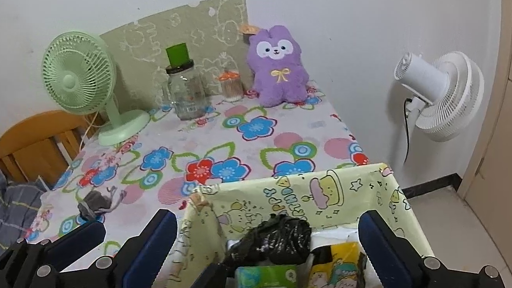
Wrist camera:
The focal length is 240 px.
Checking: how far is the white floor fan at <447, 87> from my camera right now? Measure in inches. 20.3 in
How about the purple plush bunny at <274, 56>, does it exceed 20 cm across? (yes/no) no
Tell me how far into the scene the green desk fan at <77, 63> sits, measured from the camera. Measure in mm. 378 mm
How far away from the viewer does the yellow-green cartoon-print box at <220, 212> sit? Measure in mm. 239 mm
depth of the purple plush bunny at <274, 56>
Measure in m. 0.547 m
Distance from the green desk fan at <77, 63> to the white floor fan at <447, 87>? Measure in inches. 36.4 in
